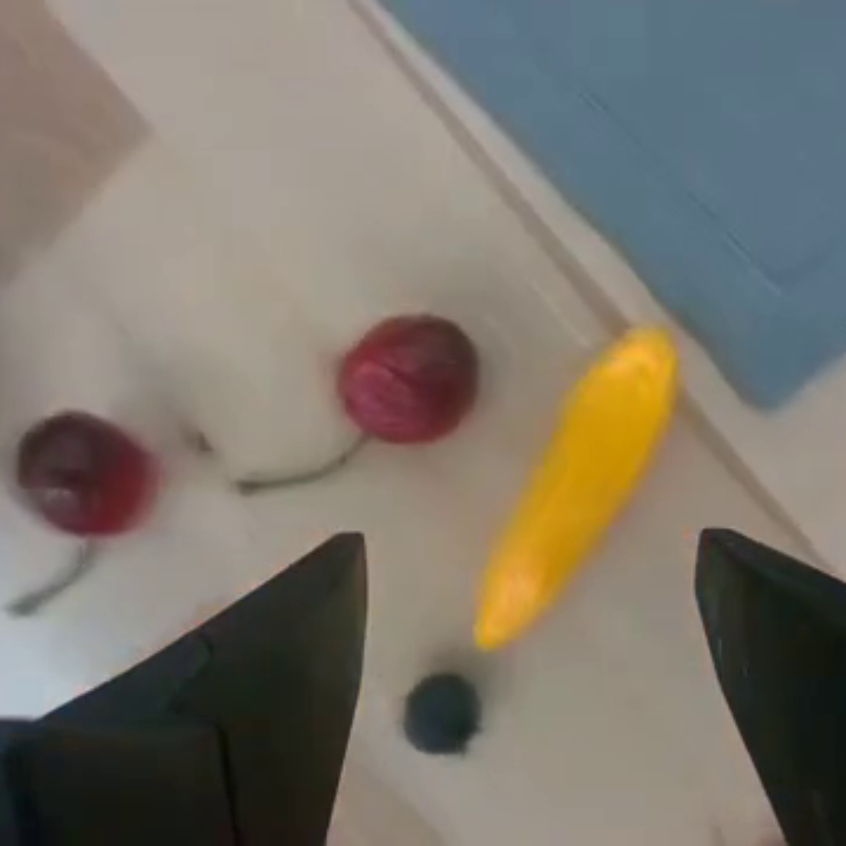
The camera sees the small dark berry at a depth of 14.3 centimeters.
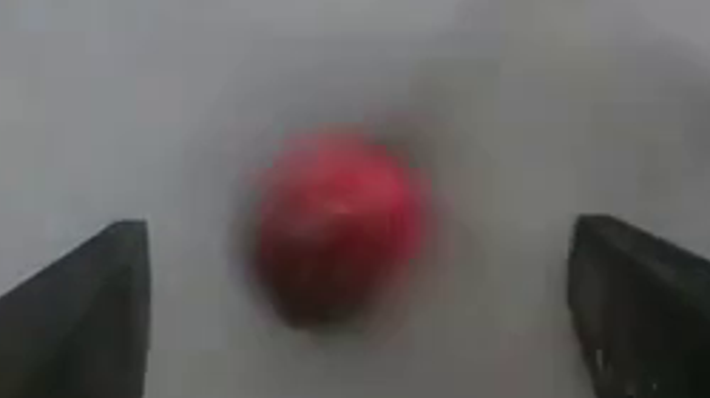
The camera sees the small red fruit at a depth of 11.1 centimeters.
